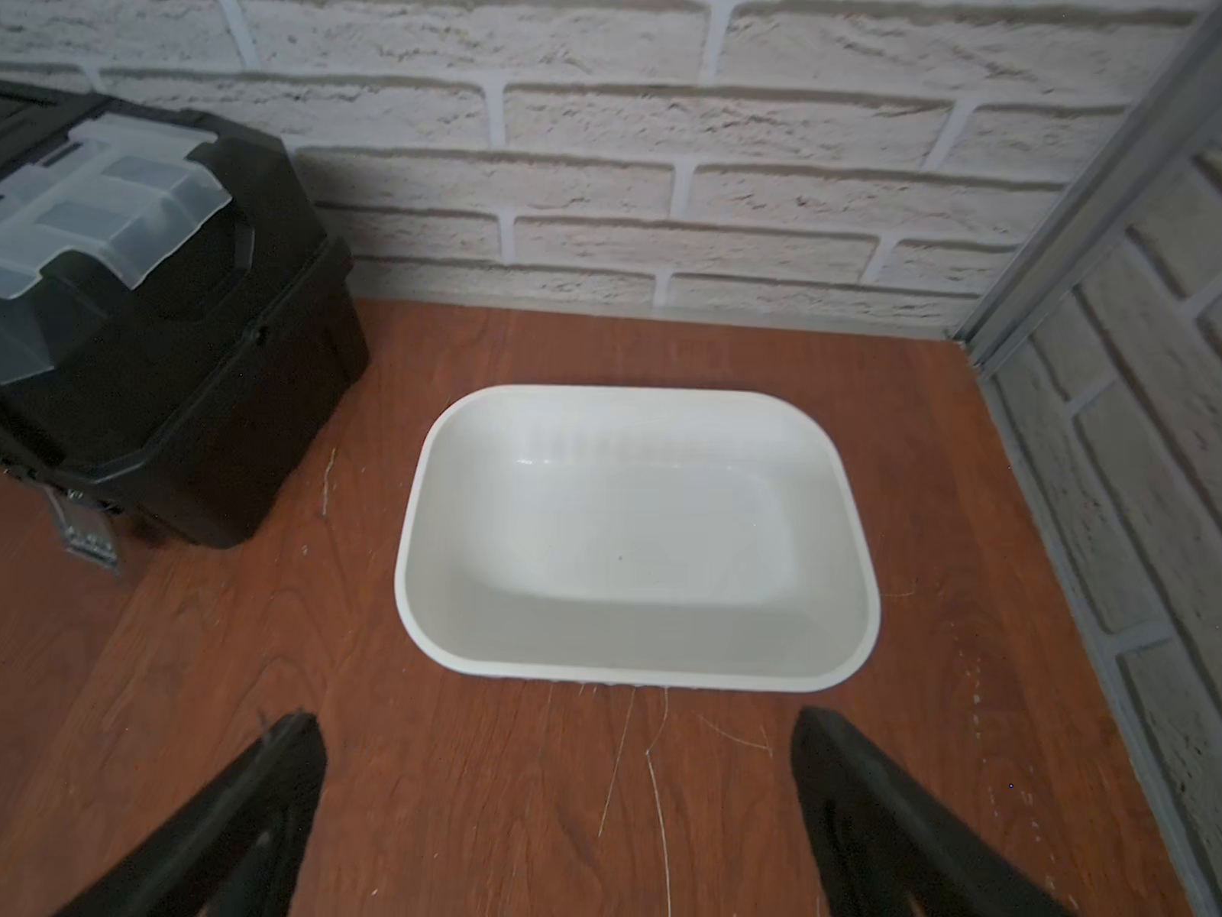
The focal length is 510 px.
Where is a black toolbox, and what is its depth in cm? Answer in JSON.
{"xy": [105, 316], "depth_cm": 22.8}
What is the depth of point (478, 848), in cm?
25.7
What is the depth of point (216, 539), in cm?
32.6
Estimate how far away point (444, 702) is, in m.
0.29
